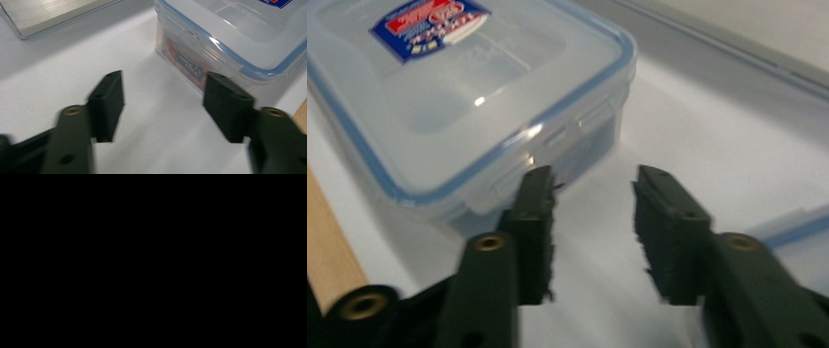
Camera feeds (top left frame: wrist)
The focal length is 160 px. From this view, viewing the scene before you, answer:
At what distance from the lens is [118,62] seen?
0.184m

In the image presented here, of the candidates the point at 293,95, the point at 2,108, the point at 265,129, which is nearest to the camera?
the point at 265,129

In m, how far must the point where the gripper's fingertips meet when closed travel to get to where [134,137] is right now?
0.058

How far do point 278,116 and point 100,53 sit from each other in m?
0.179

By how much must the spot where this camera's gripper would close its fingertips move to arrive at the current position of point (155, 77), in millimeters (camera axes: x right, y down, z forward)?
(-8, -13, 65)

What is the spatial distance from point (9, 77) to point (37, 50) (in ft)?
0.137

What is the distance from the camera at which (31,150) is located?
0.215ft

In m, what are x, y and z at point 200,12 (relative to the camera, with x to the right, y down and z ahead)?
(0.040, -0.065, 0.136)

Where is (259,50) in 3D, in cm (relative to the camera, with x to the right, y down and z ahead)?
(7.8, -2.7, 11.6)

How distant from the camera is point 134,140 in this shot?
0.139m

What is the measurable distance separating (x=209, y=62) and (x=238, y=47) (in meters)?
0.024

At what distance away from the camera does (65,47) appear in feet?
0.630

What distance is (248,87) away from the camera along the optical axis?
0.361 feet

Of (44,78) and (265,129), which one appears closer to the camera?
(265,129)

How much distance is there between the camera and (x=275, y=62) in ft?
0.360

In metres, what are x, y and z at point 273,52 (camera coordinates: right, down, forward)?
(0.088, -0.026, 0.115)

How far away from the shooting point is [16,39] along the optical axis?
194mm

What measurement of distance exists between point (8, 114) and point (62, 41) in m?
0.099

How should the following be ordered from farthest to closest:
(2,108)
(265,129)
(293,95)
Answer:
(293,95)
(2,108)
(265,129)

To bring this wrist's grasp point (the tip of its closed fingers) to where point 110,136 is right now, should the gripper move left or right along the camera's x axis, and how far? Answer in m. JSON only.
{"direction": "left", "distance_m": 0.033}

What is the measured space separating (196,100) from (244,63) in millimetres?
66

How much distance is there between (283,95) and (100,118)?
7.84 inches

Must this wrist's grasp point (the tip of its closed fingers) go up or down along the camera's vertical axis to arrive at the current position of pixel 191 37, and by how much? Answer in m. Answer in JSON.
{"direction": "up", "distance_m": 0.043}

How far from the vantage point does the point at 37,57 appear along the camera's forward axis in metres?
0.181

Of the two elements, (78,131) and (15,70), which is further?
(15,70)

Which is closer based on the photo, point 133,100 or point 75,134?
point 75,134

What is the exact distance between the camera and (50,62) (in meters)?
0.179
